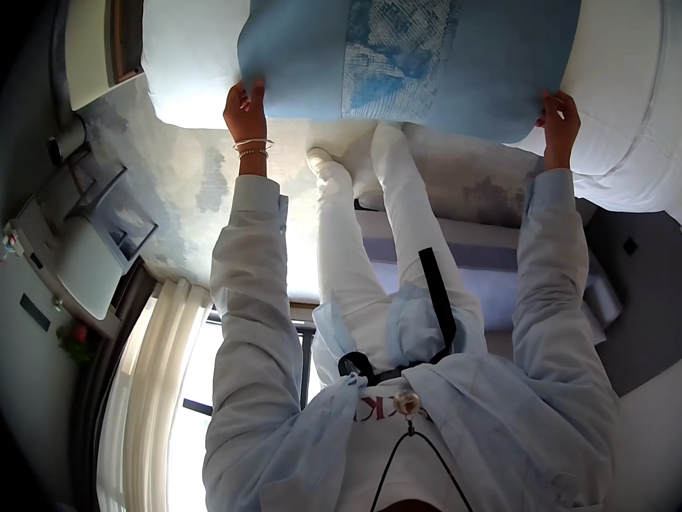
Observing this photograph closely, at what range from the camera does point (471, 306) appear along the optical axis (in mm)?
452

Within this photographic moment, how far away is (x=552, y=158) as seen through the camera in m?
0.260

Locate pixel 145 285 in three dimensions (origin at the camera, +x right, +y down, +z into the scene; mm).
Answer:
(-1904, 286, 1984)

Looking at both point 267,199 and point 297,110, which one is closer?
point 267,199

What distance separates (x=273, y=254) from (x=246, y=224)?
0.055 m

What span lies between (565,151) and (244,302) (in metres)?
0.491

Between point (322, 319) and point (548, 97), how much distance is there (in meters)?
0.606

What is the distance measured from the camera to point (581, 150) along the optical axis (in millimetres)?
341

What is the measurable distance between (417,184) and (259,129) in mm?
498

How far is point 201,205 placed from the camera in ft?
4.299

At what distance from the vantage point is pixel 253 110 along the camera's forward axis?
0.315m

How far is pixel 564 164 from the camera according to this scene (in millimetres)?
250

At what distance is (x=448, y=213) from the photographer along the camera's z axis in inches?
49.51

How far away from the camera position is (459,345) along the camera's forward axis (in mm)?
391

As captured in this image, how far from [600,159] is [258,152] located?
686 mm

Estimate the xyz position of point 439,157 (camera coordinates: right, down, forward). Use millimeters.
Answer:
(420, -430, 1024)

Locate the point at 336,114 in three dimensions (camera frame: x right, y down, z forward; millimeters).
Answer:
(-13, -237, 393)

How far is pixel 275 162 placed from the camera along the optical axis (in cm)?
117.6

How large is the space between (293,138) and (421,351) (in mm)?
974
